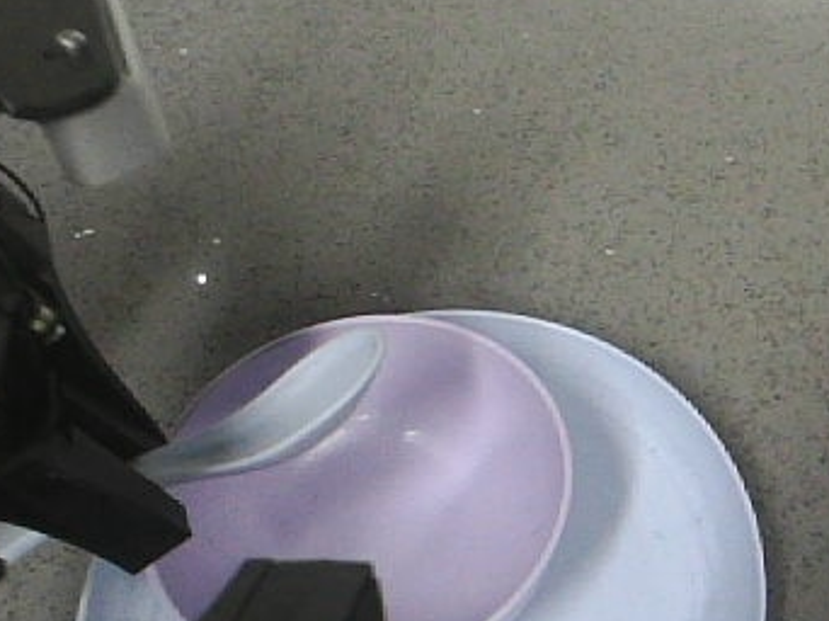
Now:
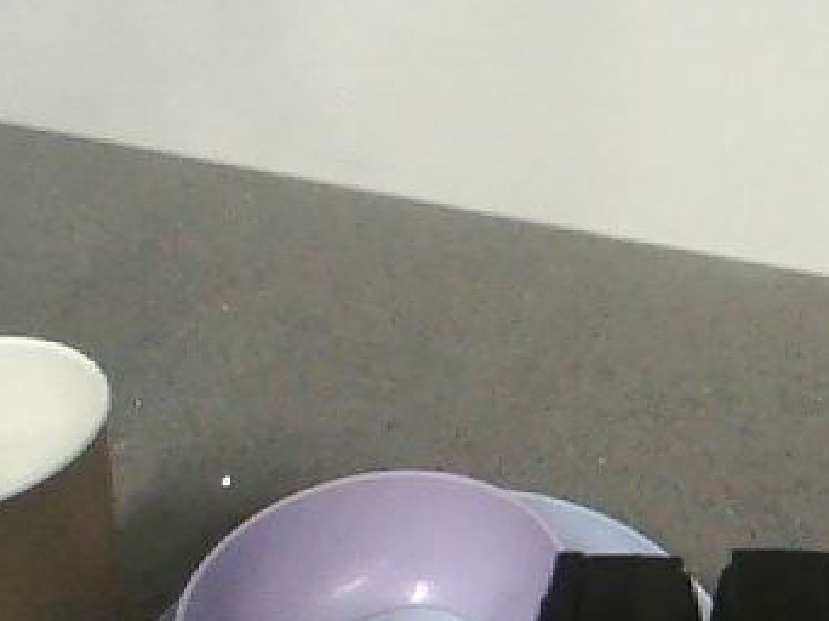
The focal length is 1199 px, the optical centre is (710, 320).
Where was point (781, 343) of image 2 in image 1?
[814, 95]
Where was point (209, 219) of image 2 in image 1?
out of view
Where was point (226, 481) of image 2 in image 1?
[202, 279]
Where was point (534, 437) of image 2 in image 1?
[536, 223]
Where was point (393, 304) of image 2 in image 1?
[374, 46]
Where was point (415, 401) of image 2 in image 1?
[403, 176]
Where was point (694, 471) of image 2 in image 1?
[712, 266]
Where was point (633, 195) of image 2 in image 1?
out of view
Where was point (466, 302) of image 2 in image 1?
[456, 42]
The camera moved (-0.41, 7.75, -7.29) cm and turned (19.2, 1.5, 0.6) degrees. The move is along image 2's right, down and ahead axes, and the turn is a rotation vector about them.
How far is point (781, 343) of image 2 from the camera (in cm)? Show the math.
In image 1: (814, 95)
Lens distortion: small
Corrected for the turn = (814, 95) rotated by (-19.2, -1.5, -0.6) degrees = (781, 500)
Shift in y = 500 − 343 = 157 px
Pixels from centre = 500 − 320 = 180 px
Depth = (focal length × move down − pixels from centre × move ahead) ÷ shift = (1199 × 7.75 − 180 × (-7.29)) ÷ 157 = (9292.25 − (-1312.2)) ÷ 157 = 10604.45 ÷ 157 = 67.5 cm
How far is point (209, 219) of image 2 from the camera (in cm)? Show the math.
In image 1: out of view, so can't triangulate
Estimated depth ≈ 73.3 cm
